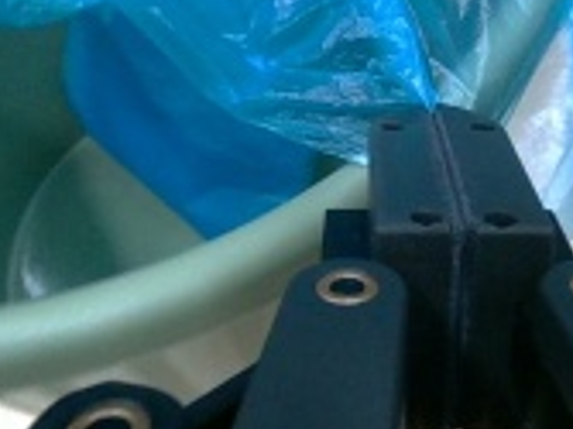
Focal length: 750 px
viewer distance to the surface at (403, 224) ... 0.08 m
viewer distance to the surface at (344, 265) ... 0.08 m
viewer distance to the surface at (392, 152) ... 0.09 m
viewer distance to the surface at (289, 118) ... 0.13 m
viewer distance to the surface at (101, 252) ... 0.32 m
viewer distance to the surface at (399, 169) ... 0.09 m
